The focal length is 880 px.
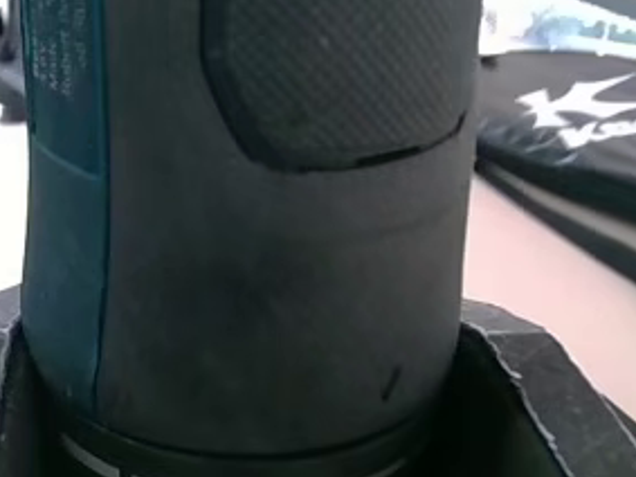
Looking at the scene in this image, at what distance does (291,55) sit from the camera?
0.059 metres

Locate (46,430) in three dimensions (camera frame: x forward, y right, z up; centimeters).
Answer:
(7.5, -2.4, -1.7)

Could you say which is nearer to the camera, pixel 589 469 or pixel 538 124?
pixel 589 469

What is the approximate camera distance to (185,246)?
0.063 meters

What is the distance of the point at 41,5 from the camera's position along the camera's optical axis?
0.061 meters

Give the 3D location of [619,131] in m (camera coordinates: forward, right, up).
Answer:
(0.658, 0.208, 0.075)

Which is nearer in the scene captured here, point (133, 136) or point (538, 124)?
point (133, 136)

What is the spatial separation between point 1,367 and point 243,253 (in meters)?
0.023

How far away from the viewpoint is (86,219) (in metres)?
0.064

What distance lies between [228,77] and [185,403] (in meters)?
0.025

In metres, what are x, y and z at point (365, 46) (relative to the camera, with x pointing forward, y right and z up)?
(0.061, 0.003, 0.013)

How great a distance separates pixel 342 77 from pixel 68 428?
1.47 inches

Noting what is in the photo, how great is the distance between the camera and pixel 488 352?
3.07 inches

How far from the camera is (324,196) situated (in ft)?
0.207

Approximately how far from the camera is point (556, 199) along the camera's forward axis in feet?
2.027

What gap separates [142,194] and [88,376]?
17 millimetres

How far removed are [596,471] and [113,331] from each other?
0.118 ft

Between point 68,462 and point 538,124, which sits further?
point 538,124

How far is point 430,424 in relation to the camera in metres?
0.080

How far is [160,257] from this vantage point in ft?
0.208

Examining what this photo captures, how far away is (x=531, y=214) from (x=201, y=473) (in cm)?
55.9
